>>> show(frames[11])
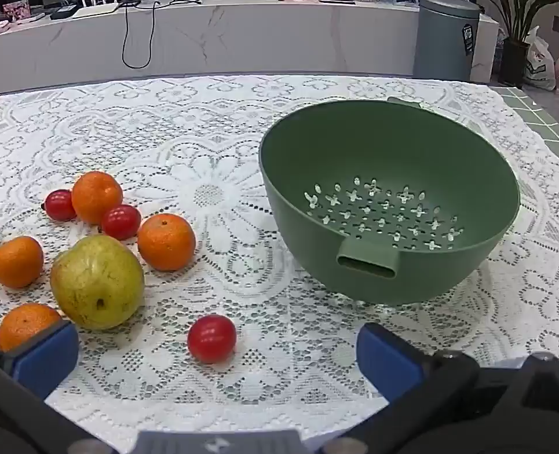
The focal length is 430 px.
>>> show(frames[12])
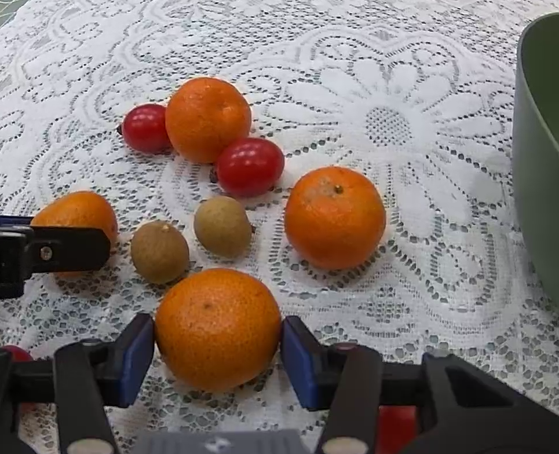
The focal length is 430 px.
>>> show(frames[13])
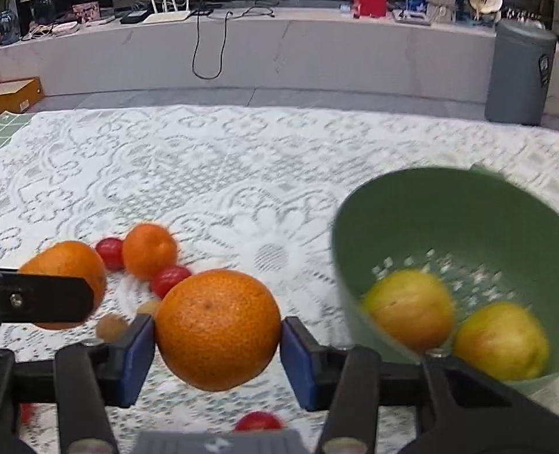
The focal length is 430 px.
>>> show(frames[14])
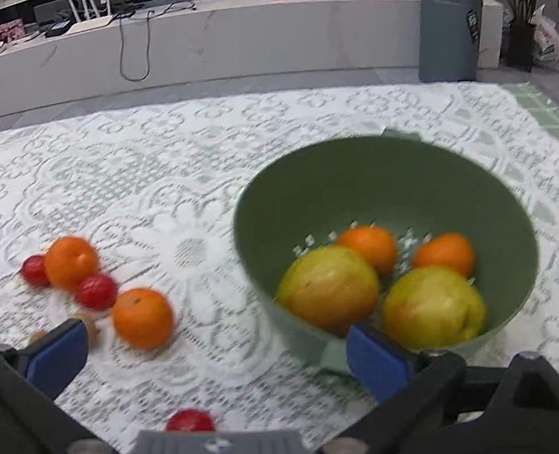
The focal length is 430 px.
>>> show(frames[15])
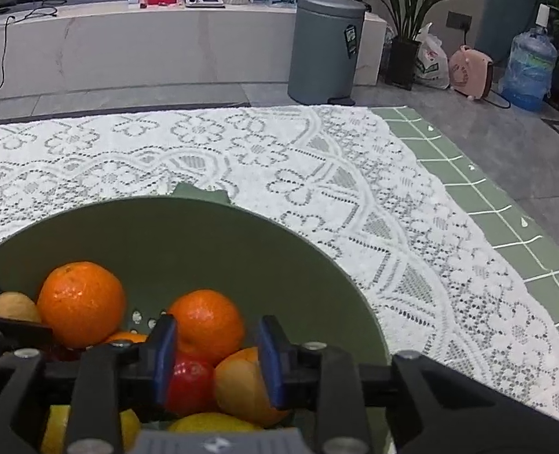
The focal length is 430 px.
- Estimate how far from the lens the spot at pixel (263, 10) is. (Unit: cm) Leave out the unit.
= 153.0
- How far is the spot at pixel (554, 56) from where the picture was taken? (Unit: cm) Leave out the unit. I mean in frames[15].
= 186.5
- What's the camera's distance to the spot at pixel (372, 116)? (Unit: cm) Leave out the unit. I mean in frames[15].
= 56.1
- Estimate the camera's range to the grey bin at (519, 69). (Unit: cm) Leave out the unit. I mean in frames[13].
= 136.8
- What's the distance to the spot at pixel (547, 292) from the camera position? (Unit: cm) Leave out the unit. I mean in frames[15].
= 33.2
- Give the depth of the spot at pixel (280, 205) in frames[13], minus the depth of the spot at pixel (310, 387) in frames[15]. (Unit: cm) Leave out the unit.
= 34.4
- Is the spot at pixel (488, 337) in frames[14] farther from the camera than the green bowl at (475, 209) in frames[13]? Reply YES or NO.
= NO
